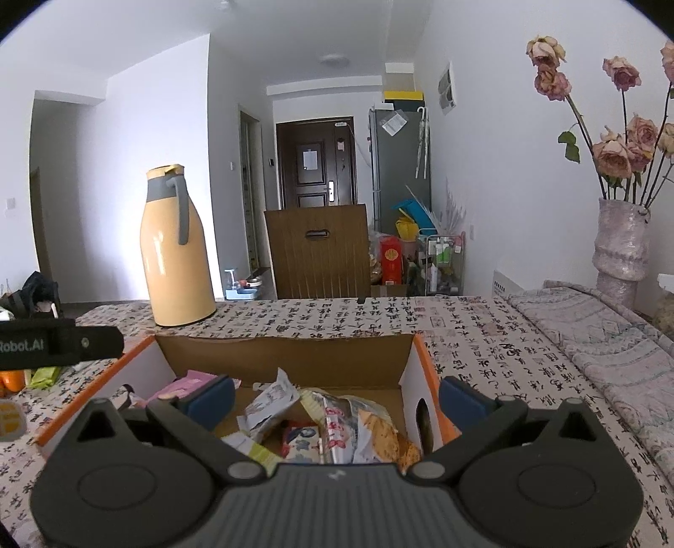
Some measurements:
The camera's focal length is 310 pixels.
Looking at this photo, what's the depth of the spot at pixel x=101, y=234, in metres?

2.681 m, roughly.

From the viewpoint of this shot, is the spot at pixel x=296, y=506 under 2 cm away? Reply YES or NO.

NO

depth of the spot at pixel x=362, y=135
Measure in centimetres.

Roughly 426.4 cm.

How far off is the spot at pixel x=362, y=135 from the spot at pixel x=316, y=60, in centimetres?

Somewhere around 147.0 cm.

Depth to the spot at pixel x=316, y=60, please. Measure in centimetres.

Approximately 302.1 cm.

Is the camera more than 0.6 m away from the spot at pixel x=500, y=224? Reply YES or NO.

YES

